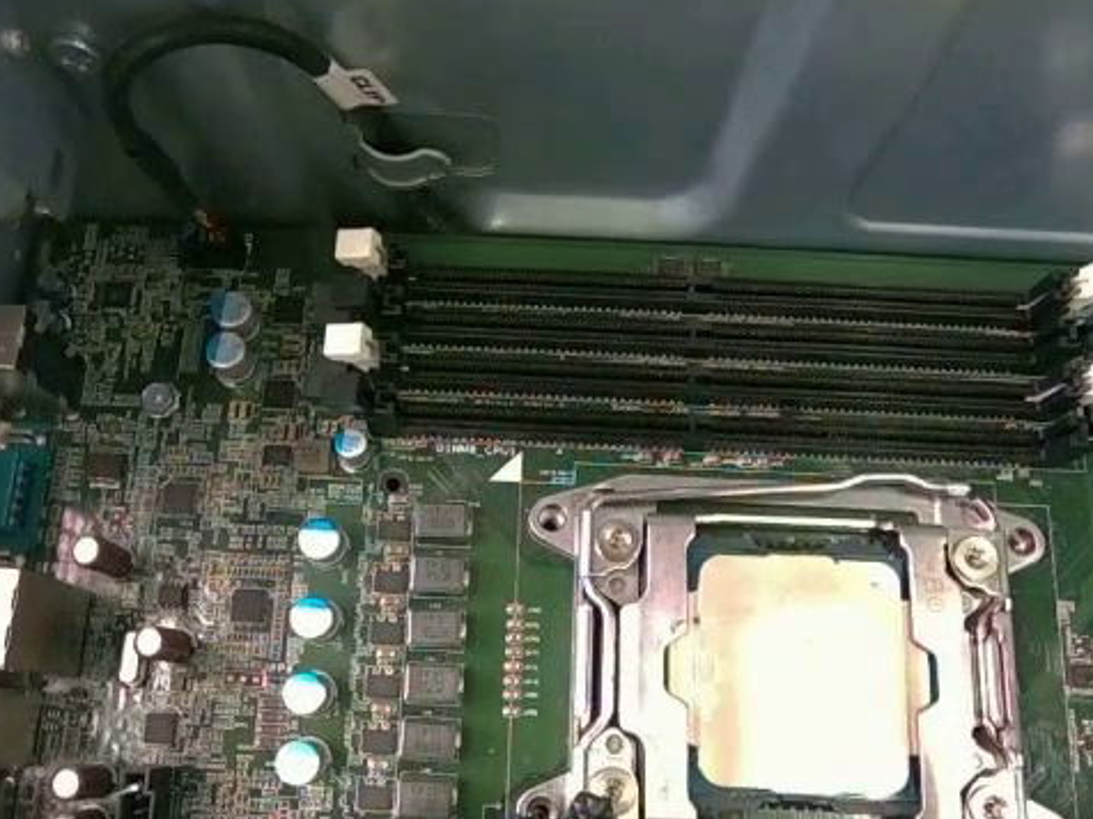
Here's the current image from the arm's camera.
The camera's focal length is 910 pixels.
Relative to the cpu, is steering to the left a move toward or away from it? Away from
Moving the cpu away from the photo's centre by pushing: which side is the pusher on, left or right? Left
